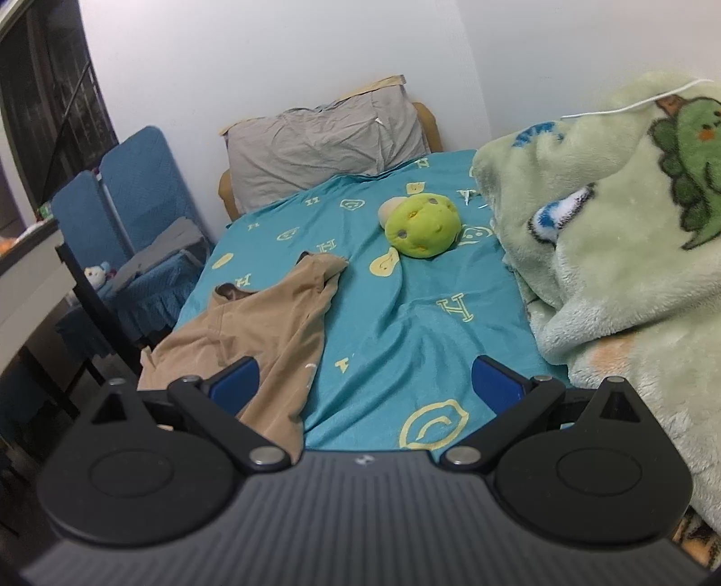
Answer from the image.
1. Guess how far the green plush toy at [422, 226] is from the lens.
The green plush toy at [422, 226] appears at a camera distance of 0.544 metres.
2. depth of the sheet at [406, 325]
In this image, the depth of the sheet at [406, 325] is roughly 0.413 metres.
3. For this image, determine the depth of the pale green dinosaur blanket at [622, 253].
The pale green dinosaur blanket at [622, 253] appears at a camera distance of 0.179 metres.
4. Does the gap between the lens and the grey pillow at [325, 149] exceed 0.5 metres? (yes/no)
yes
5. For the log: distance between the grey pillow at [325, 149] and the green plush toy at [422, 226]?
A straight line from the grey pillow at [325, 149] to the green plush toy at [422, 226] would be 0.624 metres long.
